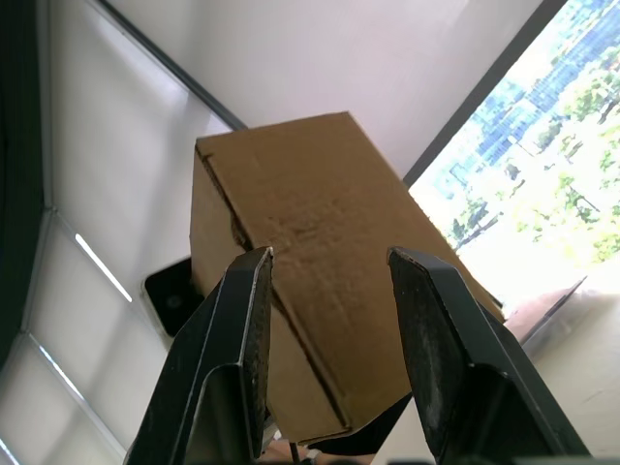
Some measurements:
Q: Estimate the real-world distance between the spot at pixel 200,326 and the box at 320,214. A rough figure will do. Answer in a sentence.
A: The direct distance between the spot at pixel 200,326 and the box at 320,214 works out to 71 mm.
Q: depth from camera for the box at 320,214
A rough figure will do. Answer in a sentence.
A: The estimated depth of the box at 320,214 from the camera is 131 mm.
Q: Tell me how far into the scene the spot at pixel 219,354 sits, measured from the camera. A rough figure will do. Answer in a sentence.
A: The z-distance from the camera to the spot at pixel 219,354 is 62 mm.
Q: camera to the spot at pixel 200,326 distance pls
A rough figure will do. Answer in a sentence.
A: Measured from the camera, the spot at pixel 200,326 is 68 mm away.
